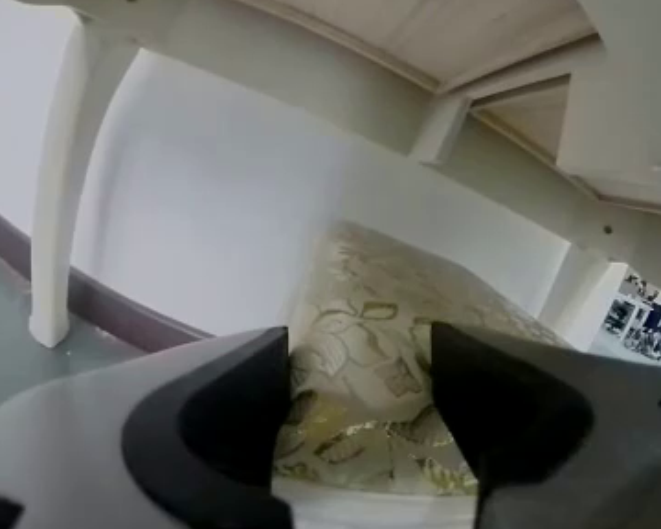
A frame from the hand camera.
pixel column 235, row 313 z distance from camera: 53.7 cm
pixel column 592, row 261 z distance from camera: 41.7 cm
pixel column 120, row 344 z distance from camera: 53.0 cm
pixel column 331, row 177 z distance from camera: 44.9 cm
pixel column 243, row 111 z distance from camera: 40.2 cm
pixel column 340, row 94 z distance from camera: 32.4 cm
